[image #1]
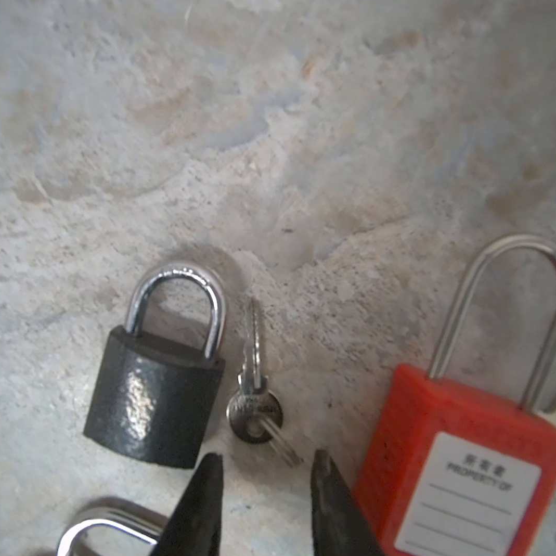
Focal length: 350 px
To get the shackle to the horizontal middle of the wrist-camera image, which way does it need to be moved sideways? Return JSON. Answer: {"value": "left"}
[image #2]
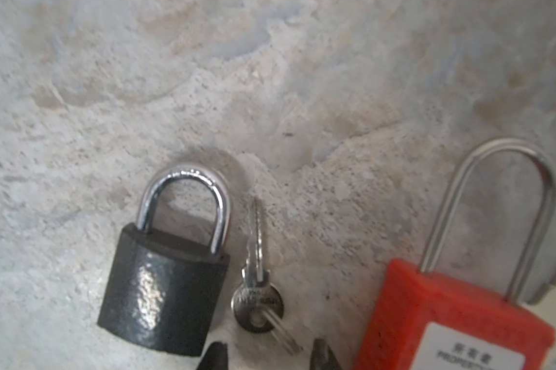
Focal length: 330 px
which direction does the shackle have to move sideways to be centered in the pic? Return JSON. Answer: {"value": "left"}
